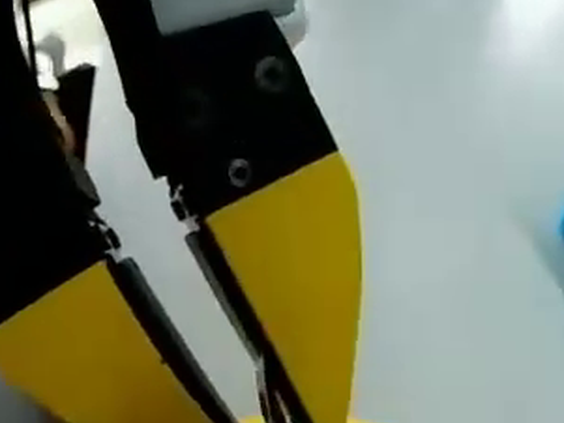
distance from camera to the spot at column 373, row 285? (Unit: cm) 18.9 cm
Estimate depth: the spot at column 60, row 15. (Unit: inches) 85.1 in
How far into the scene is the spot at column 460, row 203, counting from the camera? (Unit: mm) 220 mm
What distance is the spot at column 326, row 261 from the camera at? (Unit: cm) 6.2 cm
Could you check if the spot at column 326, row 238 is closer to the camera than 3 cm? Nope
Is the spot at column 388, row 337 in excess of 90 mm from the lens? Yep
